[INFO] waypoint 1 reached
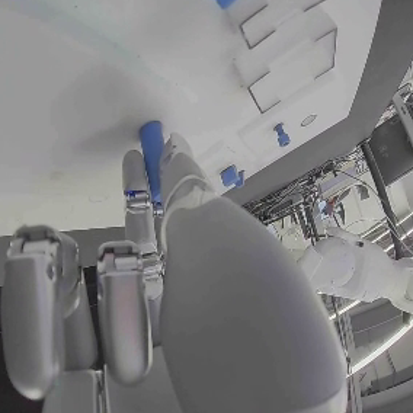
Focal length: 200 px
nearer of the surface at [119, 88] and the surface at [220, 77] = surface at [119, 88]
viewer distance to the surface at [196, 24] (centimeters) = 8.9
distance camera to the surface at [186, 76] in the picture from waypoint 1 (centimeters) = 11.8
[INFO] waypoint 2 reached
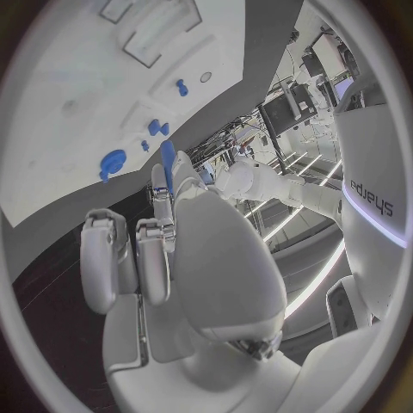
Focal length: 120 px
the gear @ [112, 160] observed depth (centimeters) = 18.9
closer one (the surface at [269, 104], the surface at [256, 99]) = surface at [256, 99]
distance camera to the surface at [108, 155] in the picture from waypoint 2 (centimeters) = 18.0
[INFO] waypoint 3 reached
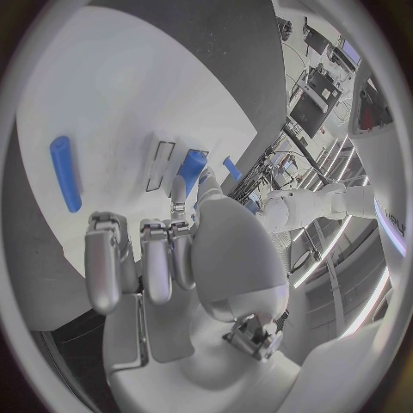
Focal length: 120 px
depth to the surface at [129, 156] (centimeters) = 9.2
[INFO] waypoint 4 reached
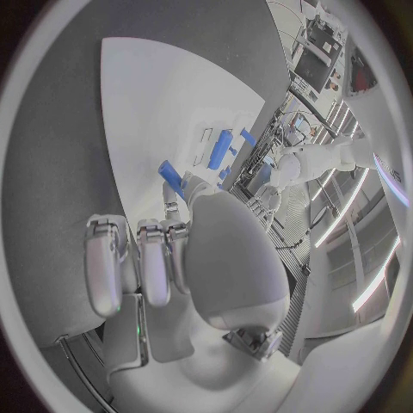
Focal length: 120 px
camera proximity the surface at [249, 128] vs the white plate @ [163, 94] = white plate @ [163, 94]
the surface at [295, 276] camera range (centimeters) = 121.6
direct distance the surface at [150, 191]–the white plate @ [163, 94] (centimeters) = 10.4
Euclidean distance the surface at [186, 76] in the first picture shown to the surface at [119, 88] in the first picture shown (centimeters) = 4.3
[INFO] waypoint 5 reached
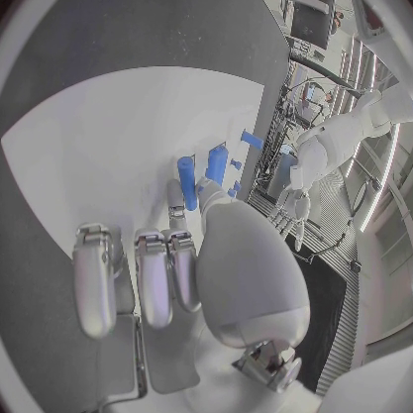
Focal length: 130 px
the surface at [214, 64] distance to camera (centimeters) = 11.6
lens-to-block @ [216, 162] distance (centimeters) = 15.3
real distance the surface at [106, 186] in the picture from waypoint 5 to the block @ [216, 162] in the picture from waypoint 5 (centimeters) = 11.4
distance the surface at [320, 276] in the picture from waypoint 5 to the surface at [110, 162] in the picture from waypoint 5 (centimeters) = 159.7
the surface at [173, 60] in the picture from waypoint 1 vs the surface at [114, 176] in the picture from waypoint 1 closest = surface at [173, 60] in the picture from waypoint 1
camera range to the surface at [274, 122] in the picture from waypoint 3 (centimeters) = 32.4
